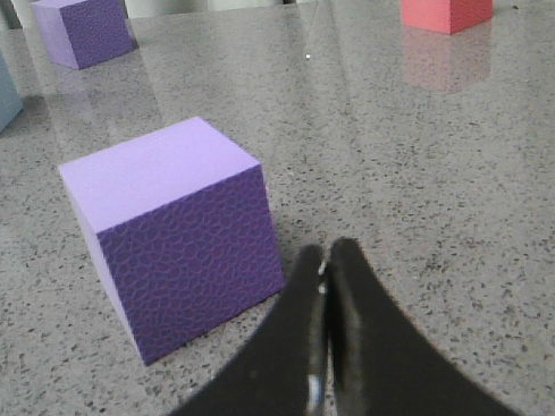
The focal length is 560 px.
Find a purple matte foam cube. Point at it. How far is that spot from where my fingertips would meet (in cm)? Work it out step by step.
Where the fingertips would meet: pixel (338, 285), depth ≈ 11.7 cm
Purple matte foam cube: pixel (170, 202), depth ≈ 19.1 cm
Forward = object depth - fingertip depth = 19.1 - 11.7 = 7.4 cm
Right of the fingertips ≈ -5.5 cm
Down from the fingertips ≈ -0.8 cm
Total distance = sqrt(forward^2 + right^2 + down^2) = sqrt(7.4^2 + (-5.5)^2 + (-0.8)^2) = 9.3 cm
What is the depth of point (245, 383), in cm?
6.8
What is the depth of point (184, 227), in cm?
19.7
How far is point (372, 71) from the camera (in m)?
0.45
